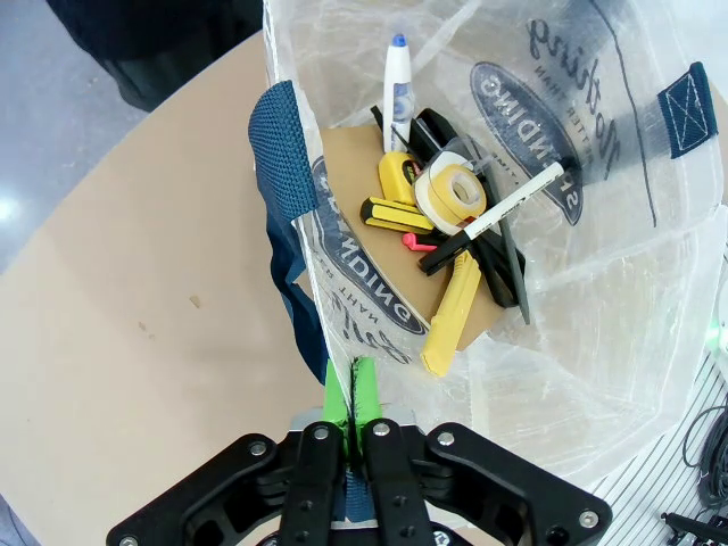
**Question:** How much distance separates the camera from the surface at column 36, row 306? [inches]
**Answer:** 13.2 in

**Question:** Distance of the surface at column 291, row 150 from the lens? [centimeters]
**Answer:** 12.6 cm

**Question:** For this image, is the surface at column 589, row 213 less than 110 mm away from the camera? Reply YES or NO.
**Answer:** NO

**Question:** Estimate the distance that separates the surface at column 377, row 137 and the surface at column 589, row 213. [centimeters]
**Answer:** 17.8 cm

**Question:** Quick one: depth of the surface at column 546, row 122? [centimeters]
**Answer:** 26.3 cm

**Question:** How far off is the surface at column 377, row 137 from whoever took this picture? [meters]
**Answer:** 0.327 m

